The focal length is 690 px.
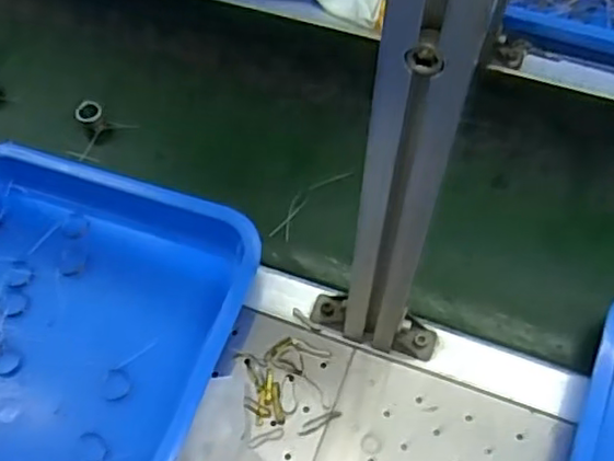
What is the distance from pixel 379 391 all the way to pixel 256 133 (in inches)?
11.31

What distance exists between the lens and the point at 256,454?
0.52 metres

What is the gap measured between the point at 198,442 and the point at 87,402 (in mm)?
100

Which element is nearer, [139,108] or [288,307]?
[288,307]

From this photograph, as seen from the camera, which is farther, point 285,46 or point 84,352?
point 285,46

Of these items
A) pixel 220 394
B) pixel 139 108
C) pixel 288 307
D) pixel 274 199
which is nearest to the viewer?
pixel 220 394

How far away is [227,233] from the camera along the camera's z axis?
1.960 ft

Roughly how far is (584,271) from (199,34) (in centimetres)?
47.6

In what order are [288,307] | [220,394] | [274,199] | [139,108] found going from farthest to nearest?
[139,108]
[274,199]
[288,307]
[220,394]

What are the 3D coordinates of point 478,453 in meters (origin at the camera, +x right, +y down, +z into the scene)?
(0.128, 0.169, 0.525)

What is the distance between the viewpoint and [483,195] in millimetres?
655

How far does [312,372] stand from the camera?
1.819 ft

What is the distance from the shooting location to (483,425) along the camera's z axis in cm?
53.5

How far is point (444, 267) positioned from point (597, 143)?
0.693 feet

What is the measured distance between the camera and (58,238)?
61.4 cm

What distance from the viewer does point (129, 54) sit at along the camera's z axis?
0.76m

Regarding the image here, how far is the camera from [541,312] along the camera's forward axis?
592 millimetres

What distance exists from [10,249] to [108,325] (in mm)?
129

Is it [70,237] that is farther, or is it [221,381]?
[70,237]

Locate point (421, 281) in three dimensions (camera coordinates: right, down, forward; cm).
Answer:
(9.6, 4.5, 59.5)

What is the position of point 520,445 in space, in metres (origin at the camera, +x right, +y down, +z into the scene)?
(0.160, 0.163, 0.528)

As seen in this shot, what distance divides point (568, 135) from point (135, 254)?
428 millimetres

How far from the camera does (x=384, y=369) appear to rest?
21.89 inches
